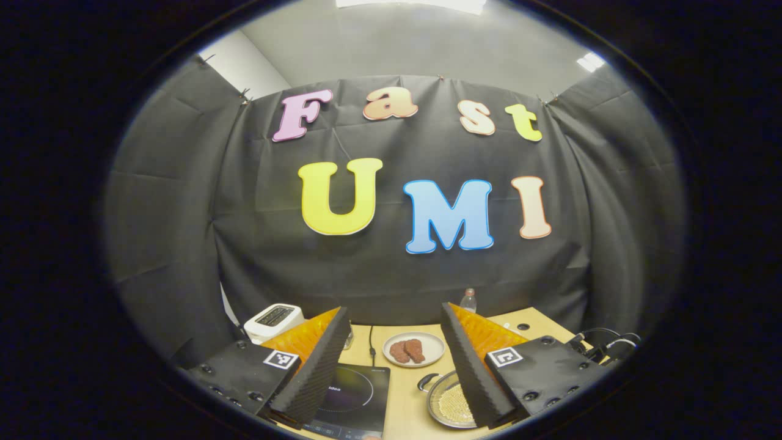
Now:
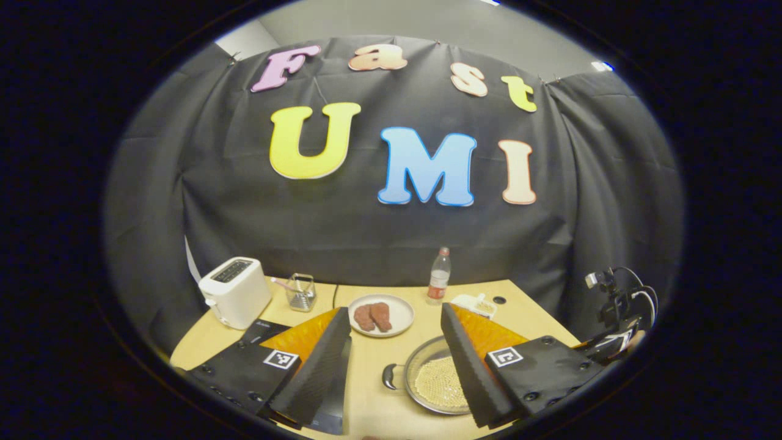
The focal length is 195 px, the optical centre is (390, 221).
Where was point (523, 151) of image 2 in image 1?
[535, 186]
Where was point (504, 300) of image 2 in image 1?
[528, 326]
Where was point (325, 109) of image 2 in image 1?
[349, 165]
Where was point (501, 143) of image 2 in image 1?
[513, 181]
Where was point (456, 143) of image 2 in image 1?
[473, 189]
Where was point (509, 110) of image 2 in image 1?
[516, 143]
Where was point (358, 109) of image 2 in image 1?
[380, 164]
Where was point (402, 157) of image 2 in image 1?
[425, 210]
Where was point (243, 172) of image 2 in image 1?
[276, 225]
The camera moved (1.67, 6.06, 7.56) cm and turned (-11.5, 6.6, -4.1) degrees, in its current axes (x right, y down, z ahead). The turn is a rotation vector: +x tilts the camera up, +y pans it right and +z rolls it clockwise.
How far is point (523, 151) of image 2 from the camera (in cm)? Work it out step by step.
Same point in image 1: (535, 186)
Lens distortion: too large to triangulate
Depth ≈ 66.1 cm
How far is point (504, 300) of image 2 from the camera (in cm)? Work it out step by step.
Same point in image 1: (528, 326)
Lens distortion: too large to triangulate
Depth ≈ 60.2 cm
